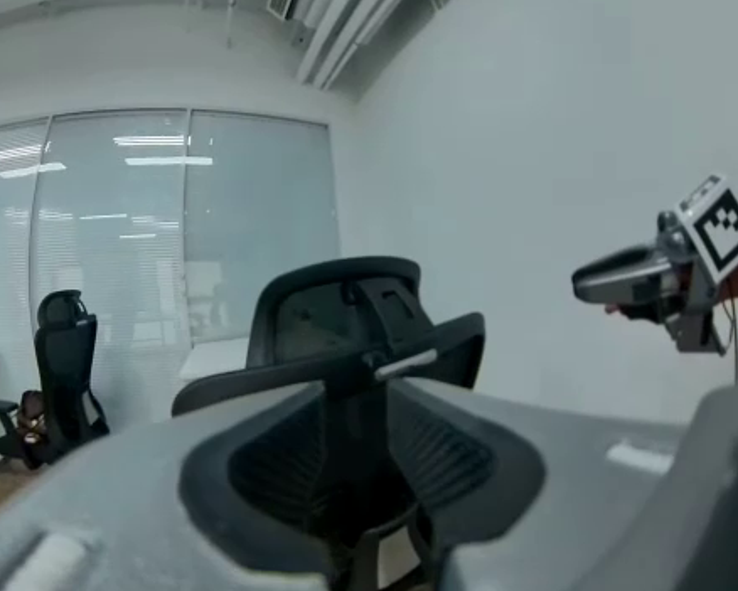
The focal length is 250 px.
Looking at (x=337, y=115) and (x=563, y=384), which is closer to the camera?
(x=563, y=384)

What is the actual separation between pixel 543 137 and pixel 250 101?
2302 millimetres

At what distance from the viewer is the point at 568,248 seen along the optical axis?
2.940 ft

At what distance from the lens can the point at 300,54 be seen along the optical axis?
1.934 m

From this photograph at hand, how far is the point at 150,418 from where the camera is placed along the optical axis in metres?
1.511

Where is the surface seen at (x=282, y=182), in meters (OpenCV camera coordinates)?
(-0.750, -0.975, 1.979)

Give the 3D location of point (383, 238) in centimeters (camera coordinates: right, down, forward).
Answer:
(12.2, -46.8, 204.7)

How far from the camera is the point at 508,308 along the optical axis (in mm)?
1200

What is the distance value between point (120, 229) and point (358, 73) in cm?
255.3

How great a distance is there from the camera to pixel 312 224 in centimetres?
216.1

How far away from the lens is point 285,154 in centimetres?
197.6

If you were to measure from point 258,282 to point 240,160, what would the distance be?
1.047 meters

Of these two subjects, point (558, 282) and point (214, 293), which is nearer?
point (558, 282)

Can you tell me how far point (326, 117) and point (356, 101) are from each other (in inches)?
14.19

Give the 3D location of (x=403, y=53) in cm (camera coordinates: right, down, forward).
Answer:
(30.6, -180.3, 140.2)

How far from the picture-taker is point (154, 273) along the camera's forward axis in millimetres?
1490

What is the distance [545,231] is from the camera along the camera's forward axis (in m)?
0.969

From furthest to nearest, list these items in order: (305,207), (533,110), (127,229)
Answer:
(305,207), (127,229), (533,110)

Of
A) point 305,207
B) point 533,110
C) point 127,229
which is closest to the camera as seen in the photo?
point 533,110

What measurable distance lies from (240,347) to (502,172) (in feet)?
6.401

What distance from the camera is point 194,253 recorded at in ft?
5.394

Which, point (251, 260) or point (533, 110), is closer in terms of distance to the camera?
point (533, 110)

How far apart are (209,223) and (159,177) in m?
0.554
